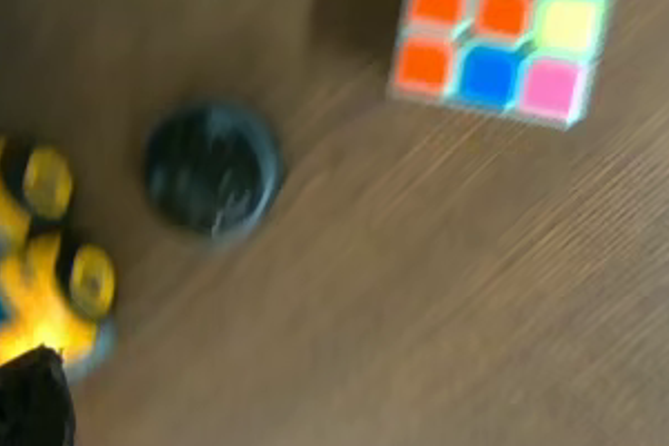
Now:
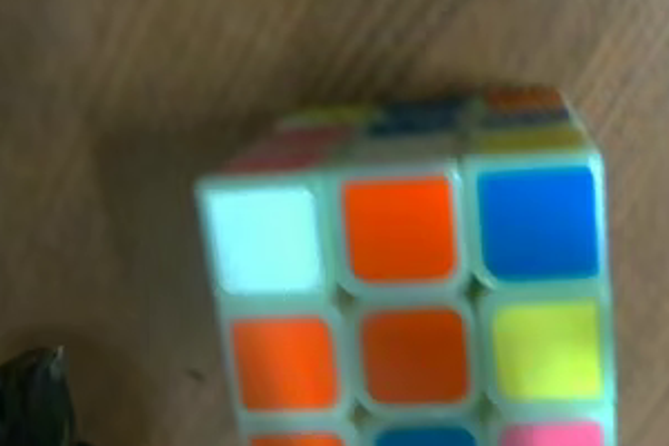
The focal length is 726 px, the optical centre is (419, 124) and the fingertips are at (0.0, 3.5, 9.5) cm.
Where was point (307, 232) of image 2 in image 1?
out of view
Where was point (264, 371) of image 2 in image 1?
[428, 1]
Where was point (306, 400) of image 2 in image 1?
[444, 19]
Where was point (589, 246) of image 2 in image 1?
out of view
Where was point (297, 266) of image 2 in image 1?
out of view
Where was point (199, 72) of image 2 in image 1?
out of view
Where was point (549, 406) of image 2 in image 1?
[558, 52]
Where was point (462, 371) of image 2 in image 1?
[522, 21]
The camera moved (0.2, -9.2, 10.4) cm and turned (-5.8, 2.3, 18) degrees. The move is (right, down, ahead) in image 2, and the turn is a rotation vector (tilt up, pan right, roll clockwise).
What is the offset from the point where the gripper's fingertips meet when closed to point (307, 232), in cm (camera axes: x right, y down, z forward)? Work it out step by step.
In image 1: out of view, so can't triangulate
Estimated depth ≈ 10.2 cm
Right of the camera = (x − centre x) × depth / focal length = (307 − 419) × 10.2 / 726 = -1.6 cm
Down from the camera = (y − centre y) × depth / focal length = (232 − 124) × 10.2 / 726 = 1.5 cm
Offset = (right, down, depth) − fingertips = (-1.6, 1.5, 10.2) − (0.0, 3.5, 9.5) = (-1.6, -2.0, 0.7) cm
Is that point where the fingertips would close? maybe
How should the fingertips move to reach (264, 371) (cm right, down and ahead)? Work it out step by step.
In image 1: (428, 1)
Lens distortion: small
With the camera's turn undone = (428, 1) rotated by (5.8, -2.3, -18) degrees = (348, -67)
Disparity in y = -67 − 371 = -438 px
Pixels from centre = -67 − 124 = -191 px
Depth = (focal length × move down − pixels from centre × move ahead) / disparity = (726 × (-9.2) − (-191) × 10.4) / (-438) = (-6679.2 − (-1986.4)) / (-438) = -4692.8 / (-438) = 10.7 cm
Right of the camera = (x − centre x) × depth / focal length = (264 − 419) × 10.7 / 726 = -2.3 cm
Down from the camera = (y − centre y) × depth / focal length = (371 − 124) × 10.7 / 726 = 3.6 cm
Offset = (right, down, depth) − fingertips = (-2.3, 3.6, 10.7) − (0.0, 3.5, 9.5) = (-2.3, 0.1, 1.2) cm
Is that point where the fingertips would close? maybe
